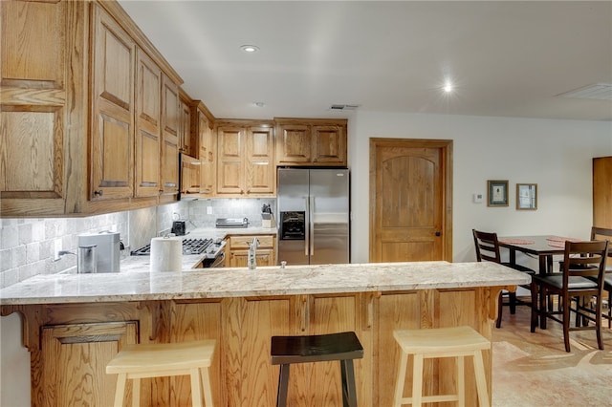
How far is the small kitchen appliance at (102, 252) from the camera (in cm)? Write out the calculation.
Opposite edges: (78, 247), (120, 247)
Actual size ≈ 26.3 cm
Size in pixels = 120 − 78 = 42 px
Focal length ≈ 330 px
Distance from the camera = focal length × actual size / size in pixels = 330 × 26.3 / 42 = 206.6 cm
